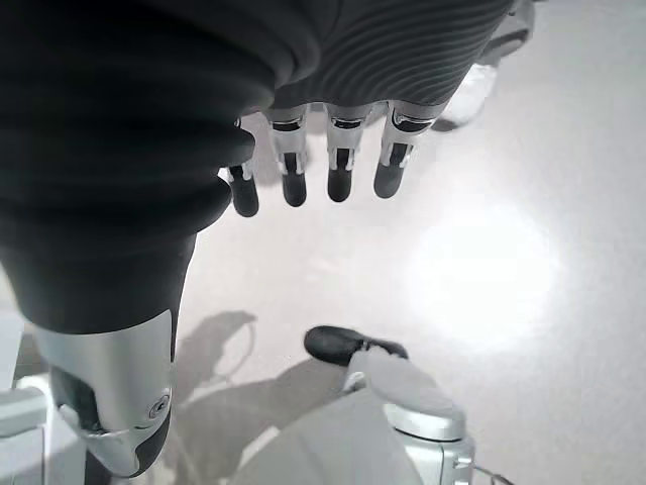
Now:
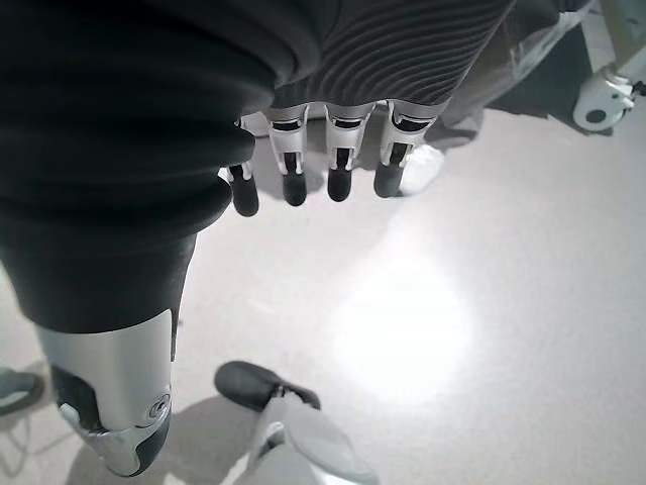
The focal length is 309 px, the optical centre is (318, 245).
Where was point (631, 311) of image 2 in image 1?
[621, 214]
